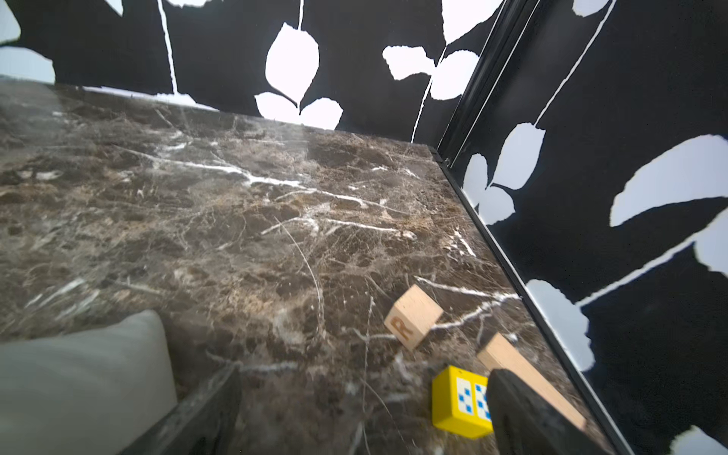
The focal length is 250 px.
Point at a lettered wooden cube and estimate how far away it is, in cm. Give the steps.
Pixel: (413, 320)
Edge pixels: (395, 335), (430, 297)
Size in the image = √((430 − 395)² + (335 − 297)²) = 52 px
Physical size ≈ 4.0 cm
Depth = focal length × physical size ÷ size in the image = 250 × 4.0 ÷ 52 = 19.2 cm
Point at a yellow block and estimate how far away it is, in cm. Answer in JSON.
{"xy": [459, 401], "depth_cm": 16.1}
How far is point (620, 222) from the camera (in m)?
0.263
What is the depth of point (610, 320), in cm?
26.8
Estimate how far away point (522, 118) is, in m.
0.378
